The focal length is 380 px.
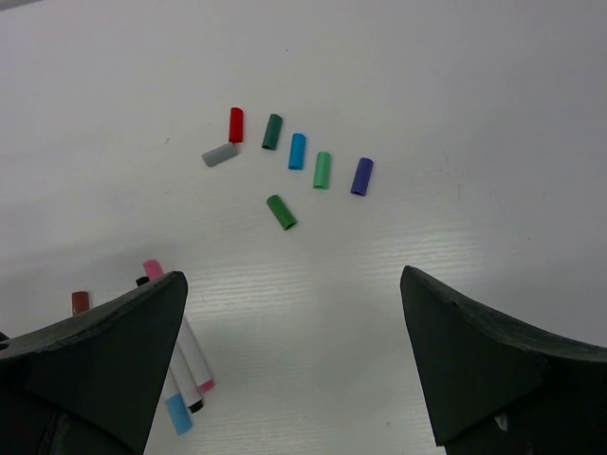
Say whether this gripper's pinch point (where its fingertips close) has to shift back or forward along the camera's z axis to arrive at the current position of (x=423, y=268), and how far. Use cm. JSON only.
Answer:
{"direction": "forward", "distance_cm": 14.8}

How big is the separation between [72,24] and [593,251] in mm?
535

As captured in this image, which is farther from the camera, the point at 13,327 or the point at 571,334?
the point at 13,327

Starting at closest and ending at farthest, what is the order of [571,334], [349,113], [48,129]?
[571,334] < [349,113] < [48,129]

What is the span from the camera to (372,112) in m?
0.326

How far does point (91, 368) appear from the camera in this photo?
84 millimetres

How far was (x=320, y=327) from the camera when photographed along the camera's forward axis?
0.990 feet

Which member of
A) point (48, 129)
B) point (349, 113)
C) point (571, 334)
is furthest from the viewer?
point (48, 129)

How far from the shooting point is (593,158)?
291 millimetres

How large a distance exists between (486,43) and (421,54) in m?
0.055

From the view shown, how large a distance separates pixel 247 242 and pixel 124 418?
227mm

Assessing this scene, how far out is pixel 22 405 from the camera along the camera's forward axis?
0.064 metres

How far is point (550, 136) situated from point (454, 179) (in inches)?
3.30

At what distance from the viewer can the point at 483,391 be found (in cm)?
8.1

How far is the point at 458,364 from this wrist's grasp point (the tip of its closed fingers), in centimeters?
7.2

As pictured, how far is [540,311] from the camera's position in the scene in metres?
0.279

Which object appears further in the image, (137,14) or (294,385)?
(137,14)

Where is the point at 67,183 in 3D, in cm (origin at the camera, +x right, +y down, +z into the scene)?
(-23.2, -4.5, 36.2)

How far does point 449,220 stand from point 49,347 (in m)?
0.282

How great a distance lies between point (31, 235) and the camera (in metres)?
0.358

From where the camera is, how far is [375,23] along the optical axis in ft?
1.115

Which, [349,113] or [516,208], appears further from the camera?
[349,113]

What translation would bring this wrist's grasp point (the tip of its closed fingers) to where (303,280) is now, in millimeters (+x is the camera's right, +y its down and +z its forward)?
(4, 22, 161)

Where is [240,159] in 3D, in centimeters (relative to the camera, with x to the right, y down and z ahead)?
(-5.8, -6.3, 33.7)

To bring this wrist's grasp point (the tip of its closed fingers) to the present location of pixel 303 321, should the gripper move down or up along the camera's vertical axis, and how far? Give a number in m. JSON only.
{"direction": "down", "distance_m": 0.055}

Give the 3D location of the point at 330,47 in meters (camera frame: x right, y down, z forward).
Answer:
(0.023, -0.168, 0.342)

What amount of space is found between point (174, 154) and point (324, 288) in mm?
187
